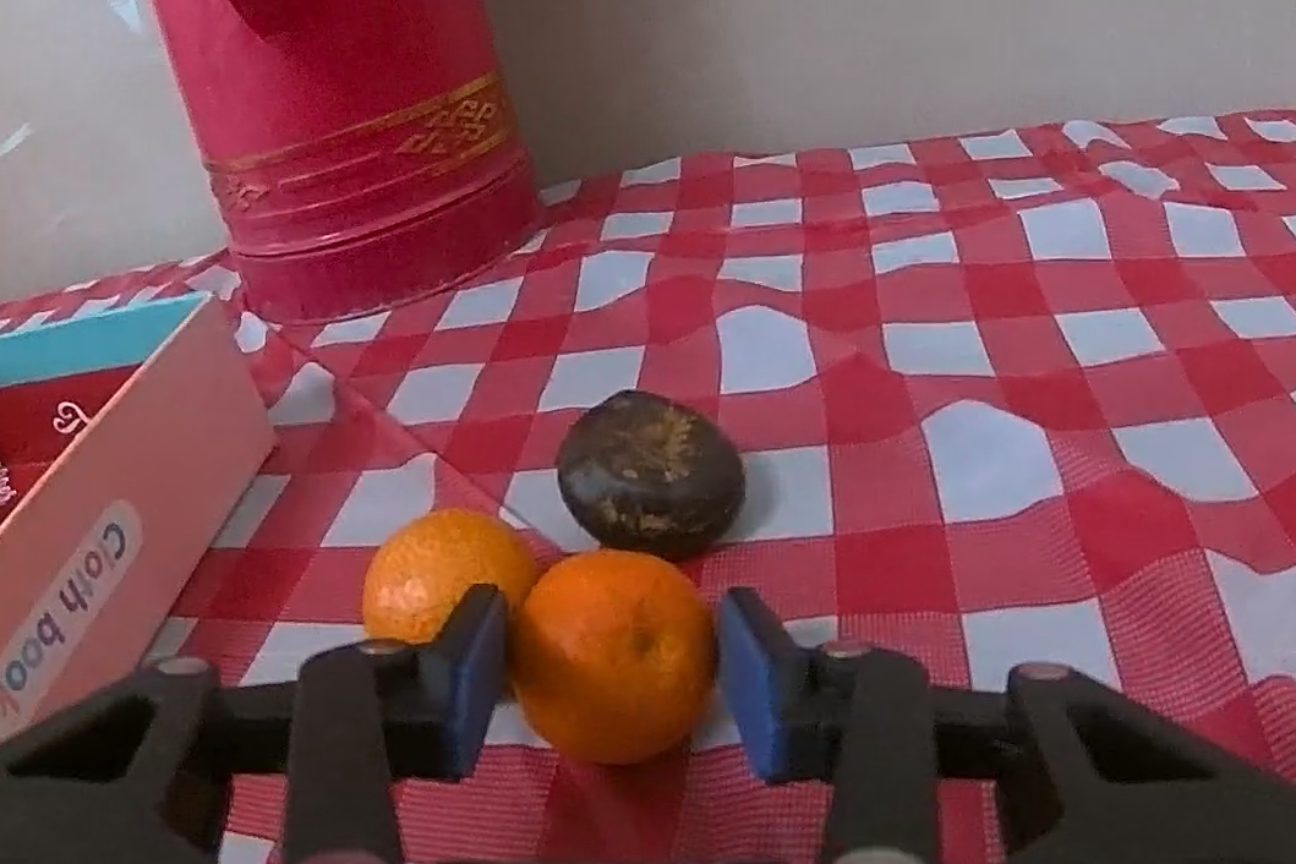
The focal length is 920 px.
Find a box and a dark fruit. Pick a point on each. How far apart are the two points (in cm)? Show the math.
Box: at (103, 443), depth ≈ 20.4 cm
Dark fruit: at (648, 471), depth ≈ 20.1 cm
Difference in the image plane ≈ 13.6 cm
Depth difference = 20.4 - 20.1 = 0.3 cm
Distance = √(difference in the image plane² + depth difference²) = √(13.6² + 0.3²) = 13.6 cm
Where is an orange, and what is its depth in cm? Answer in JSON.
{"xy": [613, 652], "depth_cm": 14.1}
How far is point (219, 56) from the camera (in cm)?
31.9
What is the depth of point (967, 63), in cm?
41.4
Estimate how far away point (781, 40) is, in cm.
42.7
